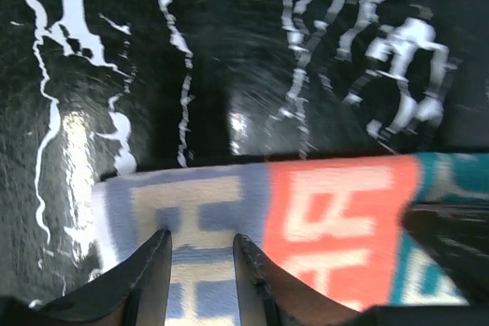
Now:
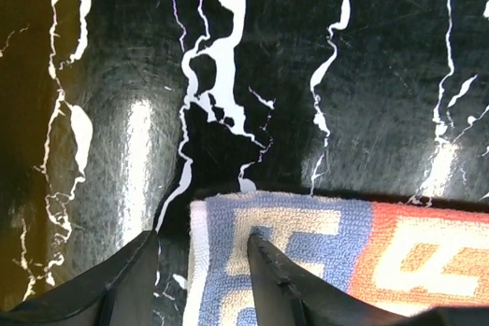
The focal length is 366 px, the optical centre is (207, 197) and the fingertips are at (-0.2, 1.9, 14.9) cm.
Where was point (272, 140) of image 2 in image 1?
[135, 68]
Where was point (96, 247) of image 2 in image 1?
out of view
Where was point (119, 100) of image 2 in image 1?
out of view
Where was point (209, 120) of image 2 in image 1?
[67, 54]
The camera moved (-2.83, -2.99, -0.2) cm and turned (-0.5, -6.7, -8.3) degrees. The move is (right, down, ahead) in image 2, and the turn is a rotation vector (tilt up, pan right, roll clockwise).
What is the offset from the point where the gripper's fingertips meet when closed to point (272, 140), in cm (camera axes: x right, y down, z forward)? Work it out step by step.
In image 1: (135, 68)
Lens distortion: small
With the camera's turn undone = (135, 68) rotated by (0.5, 6.7, 8.3) degrees = (198, 60)
Shift in y = 60 - 140 = -80 px
Pixels from centre = 60 - 197 = -137 px
Depth = (focal length * move down - pixels from centre * move ahead) / shift = (366 * (-2.99) - (-137) * (-0.2)) / (-80) = (-1094.34 - 27.4) / (-80) = -1121.74 / (-80) = 14.0 cm
Right of the camera = (x - centre x) * depth / focal length = (272 - 207) * 14.0 / 366 = 2.5 cm
Down from the camera = (y - centre y) * depth / focal length = (140 - 197) * 14.0 / 366 = -2.2 cm
From the fingertips = (right, down, depth) - fingertips = (2.5, -2.2, 14.0) - (-0.2, 1.9, 14.9) = (2.7, -4.1, -0.9) cm
Would the fingertips close on that exact spot? no
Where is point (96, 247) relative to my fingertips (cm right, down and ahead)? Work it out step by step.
In image 1: out of view, so can't triangulate
Depth ~ 16.0 cm
Right of the camera = (x - centre x) * depth / focal length = (96 - 207) * 16.0 / 366 = -4.9 cm
Down from the camera = (y - centre y) * depth / focal length = (247 - 197) * 16.0 / 366 = 2.2 cm
From the fingertips = (right, down, depth) - fingertips = (-4.9, 2.2, 16.0) - (-0.2, 1.9, 14.9) = (-4.7, 0.3, 1.1) cm
Would the fingertips close on that exact spot? maybe
